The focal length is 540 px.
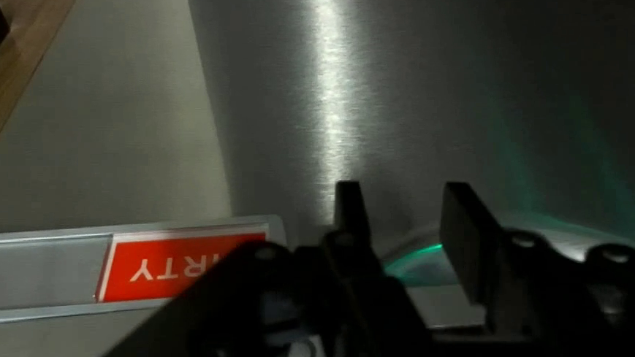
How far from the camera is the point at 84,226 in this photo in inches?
11.13

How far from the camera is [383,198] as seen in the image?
30.1 centimetres

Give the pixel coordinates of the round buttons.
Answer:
(301, 354)

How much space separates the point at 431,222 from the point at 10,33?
0.423 metres

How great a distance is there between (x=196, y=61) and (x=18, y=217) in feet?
0.589

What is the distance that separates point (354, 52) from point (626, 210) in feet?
0.726

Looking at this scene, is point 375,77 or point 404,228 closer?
point 404,228

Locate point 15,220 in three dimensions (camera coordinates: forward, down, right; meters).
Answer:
(0.284, 0.023, -0.162)

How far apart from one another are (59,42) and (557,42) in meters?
0.403

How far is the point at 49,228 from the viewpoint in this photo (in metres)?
0.281

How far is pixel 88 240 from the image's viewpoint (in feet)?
0.887

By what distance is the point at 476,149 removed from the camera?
335 mm

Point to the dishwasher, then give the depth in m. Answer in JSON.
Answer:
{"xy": [268, 80], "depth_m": 0.391}

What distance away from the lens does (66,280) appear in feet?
0.826

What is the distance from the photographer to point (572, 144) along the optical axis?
33.9cm

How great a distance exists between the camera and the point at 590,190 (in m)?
0.308

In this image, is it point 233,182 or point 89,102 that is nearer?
point 233,182

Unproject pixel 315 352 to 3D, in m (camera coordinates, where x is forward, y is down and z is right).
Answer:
(0.223, 0.071, -0.001)

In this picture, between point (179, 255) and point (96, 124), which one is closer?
point (179, 255)
